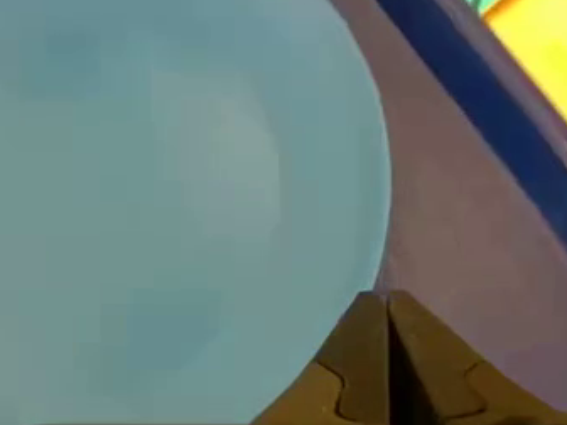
Q: camera to the point at column 392, row 267 distance pls
(in centimetres) Format: JSON
A: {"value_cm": 19.9}
Q: So how far away from us is the point at column 49, row 24 in this picture, in centimetres? Format: JSON
A: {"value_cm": 24.6}
Q: Estimate the distance from the camera to the point at column 294, row 154. (in centimetres) Format: JSON
A: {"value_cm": 21.6}
Q: The point at column 392, row 267 and the point at column 154, row 125: distance, in centimetres? Format: JSON
A: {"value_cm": 11.2}
